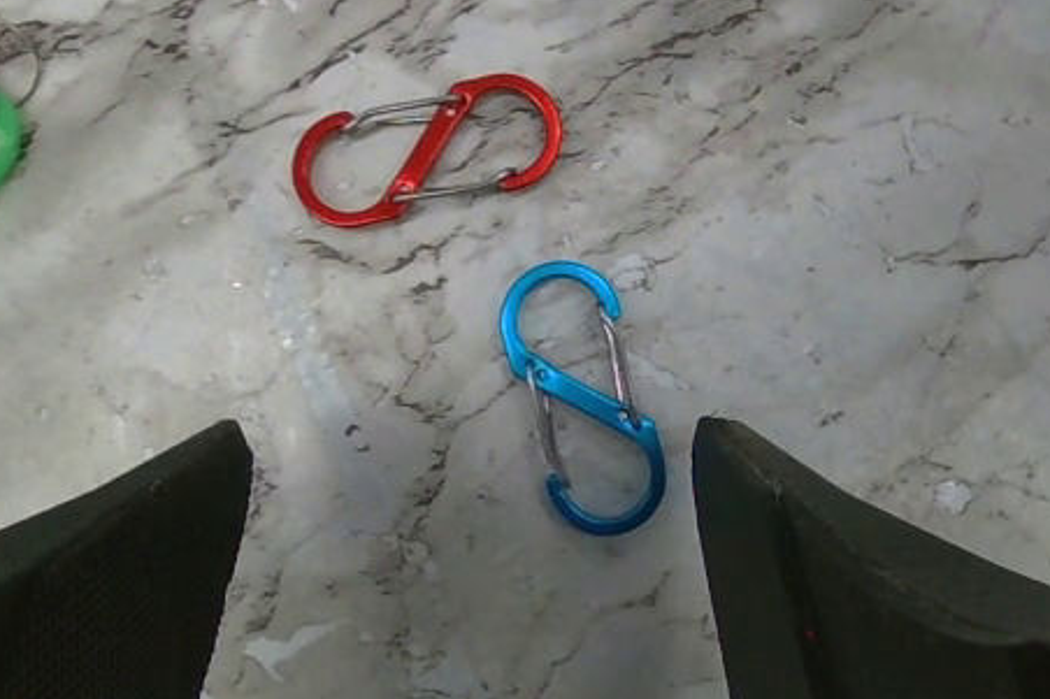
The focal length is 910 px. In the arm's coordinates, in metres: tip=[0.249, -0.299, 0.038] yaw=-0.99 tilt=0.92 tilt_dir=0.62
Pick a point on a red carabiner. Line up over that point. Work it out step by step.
Red carabiner: pixel (468, 94)
Going straight down, the gripper lands at: (482, 431)
Gap right in the picture ≈ -0.002 m
Gap up in the picture ≈ 0.062 m
Picture right, in the arm's axes = (cos(yaw), sin(yaw)) = (cos(-0.99), sin(-0.99)) = (0.549, -0.836)
Picture up, in the arm's axes = (-sin(yaw), cos(yaw)) = (0.836, 0.549)
Move = gap right × picture right + gap up × picture up = -0.002 × (0.549, -0.836) + 0.062 × (0.836, 0.549) = (0.051, 0.036) m
New position = tip + move = (0.249, -0.299) + (0.051, 0.036) = (0.300, -0.263) m
Length of the move = √(0.051² + 0.036²) = 0.062 m
Lined up to begin with (within 0.02 m)? 0.062 ≥ 0.02, so no
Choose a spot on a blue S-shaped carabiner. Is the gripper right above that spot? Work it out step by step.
Blue S-shaped carabiner: pixel (616, 409)
Going straight down, the gripper lands at: (482, 431)
Gap right in the picture ≈ 0.024 m
Gap up in the picture ≈ 0.004 m
Picture right, in the arm's axes = (cos(yaw), sin(yaw)) = (cos(-0.99), sin(-0.99)) = (0.549, -0.836)
Picture up, in the arm's axes = (-sin(yaw), cos(yaw)) = (0.836, 0.549)
Move = gap right × picture right + gap up × picture up = 0.024 × (0.549, -0.836) + 0.004 × (0.836, 0.549) = (0.017, -0.018) m
New position = tip + move = (0.249, -0.299) + (0.017, -0.018) = (0.266, -0.317) m
Length of the move = √(0.017² + (-0.018)²) = 0.025 m
Lined up (within 0.02 m)? 0.025 ≥ 0.02, so no
